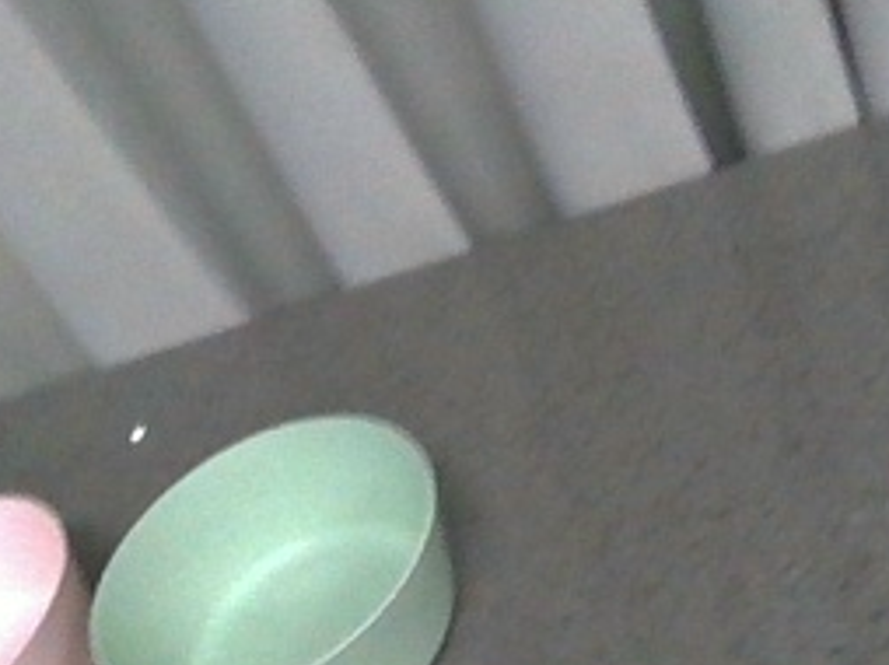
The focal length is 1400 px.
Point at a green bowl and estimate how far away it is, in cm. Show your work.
Location: (278, 600)
Edge pixels: (92, 639), (445, 551)
Size in the image = √((445 − 92)² + (639 − 551)²) = 364 px
True size ≈ 11.6 cm
Distance = focal length × true size / size in the image = 1400 × 11.6 / 364 = 44.6 cm
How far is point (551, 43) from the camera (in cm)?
55.0
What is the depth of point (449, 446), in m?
0.512
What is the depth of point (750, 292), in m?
0.512
